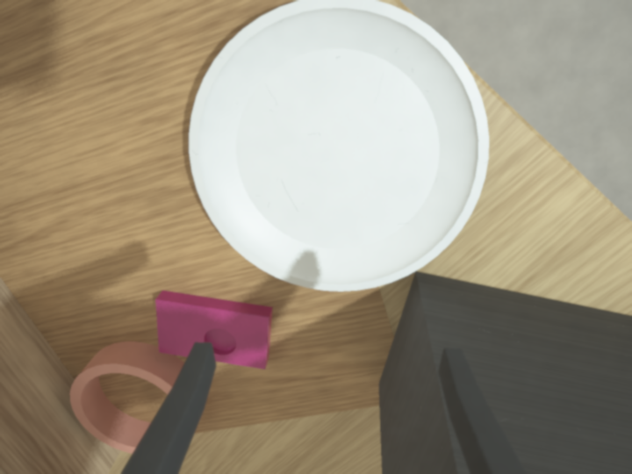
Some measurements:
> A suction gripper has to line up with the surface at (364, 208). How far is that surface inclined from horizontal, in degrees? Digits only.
0
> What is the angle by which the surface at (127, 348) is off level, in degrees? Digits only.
90
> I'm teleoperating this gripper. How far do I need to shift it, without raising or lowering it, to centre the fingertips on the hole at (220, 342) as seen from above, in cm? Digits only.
12.5
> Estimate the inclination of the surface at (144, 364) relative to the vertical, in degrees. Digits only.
1
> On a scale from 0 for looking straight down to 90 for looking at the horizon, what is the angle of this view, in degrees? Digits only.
26
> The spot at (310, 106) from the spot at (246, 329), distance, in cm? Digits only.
15.1
